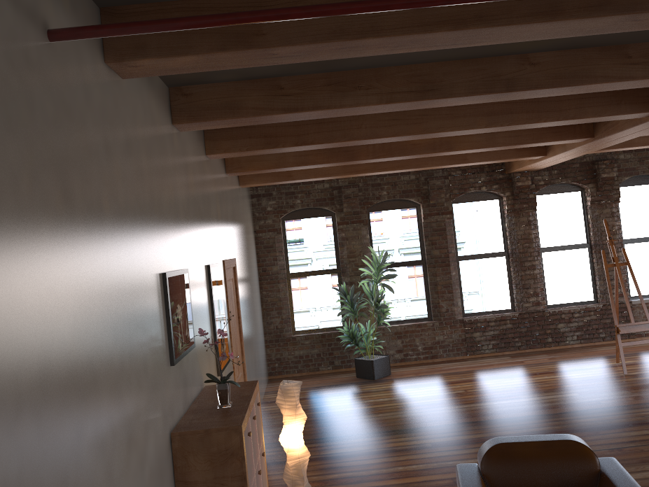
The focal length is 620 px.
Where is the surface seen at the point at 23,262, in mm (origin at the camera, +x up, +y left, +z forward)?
(-56, 918, 1883)

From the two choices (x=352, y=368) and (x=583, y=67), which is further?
(x=352, y=368)

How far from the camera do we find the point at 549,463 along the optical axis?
4.08 meters

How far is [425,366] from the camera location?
1036cm

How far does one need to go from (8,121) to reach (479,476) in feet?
11.7

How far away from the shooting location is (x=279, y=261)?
10679 millimetres

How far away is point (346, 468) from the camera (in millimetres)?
6085

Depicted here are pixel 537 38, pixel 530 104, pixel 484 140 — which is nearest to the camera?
pixel 537 38

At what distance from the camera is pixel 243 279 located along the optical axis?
8.19 metres

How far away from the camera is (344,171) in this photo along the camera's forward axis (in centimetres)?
878

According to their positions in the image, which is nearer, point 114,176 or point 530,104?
point 114,176

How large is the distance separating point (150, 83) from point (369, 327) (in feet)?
23.6

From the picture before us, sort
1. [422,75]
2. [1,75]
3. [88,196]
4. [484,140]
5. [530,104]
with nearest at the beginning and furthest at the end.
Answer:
[1,75] < [88,196] < [422,75] < [530,104] < [484,140]

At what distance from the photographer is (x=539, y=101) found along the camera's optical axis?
5900 millimetres

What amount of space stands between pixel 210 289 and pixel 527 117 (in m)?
3.37

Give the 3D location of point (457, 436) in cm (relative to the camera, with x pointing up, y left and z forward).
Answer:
(-205, -142, 672)

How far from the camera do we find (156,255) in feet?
11.7

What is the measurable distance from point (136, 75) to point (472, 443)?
504 cm

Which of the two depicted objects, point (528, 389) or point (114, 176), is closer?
point (114, 176)

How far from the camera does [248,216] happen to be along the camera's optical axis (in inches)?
382

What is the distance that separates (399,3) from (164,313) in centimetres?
223

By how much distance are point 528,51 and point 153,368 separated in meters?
3.28

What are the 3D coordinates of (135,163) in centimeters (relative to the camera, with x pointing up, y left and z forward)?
(43, 101, 328)
